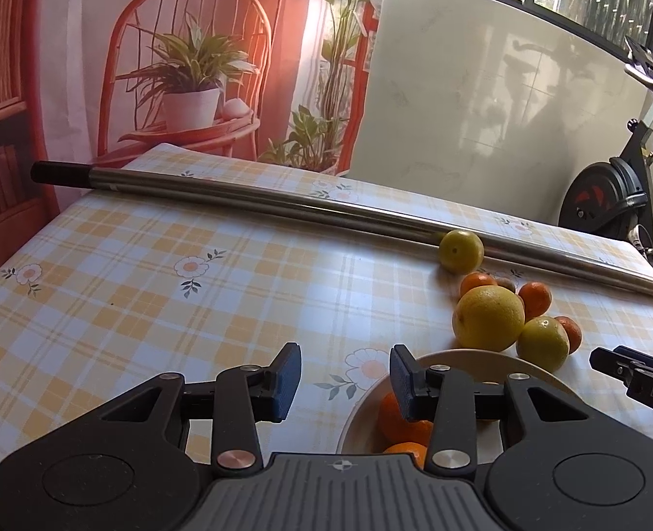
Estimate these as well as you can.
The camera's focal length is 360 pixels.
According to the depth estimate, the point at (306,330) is 0.271 m from the camera.
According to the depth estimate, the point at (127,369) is 0.213 m from the camera.
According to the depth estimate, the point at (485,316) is 0.247 m from the camera.
